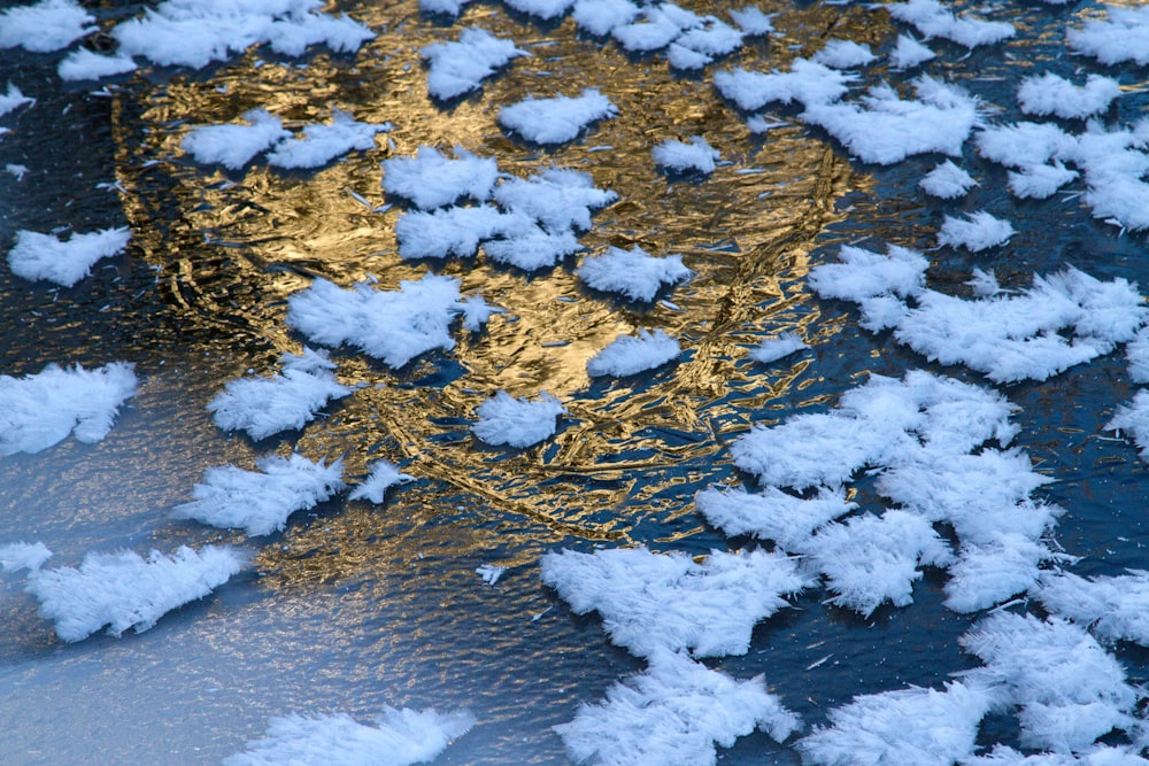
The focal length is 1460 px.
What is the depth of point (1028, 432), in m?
0.512
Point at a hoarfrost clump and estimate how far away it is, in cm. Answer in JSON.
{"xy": [675, 596], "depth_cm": 46.0}
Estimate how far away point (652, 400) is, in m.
0.526
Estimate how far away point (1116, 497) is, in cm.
49.1
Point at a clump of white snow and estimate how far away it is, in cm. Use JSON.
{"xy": [129, 587], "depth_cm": 46.5}
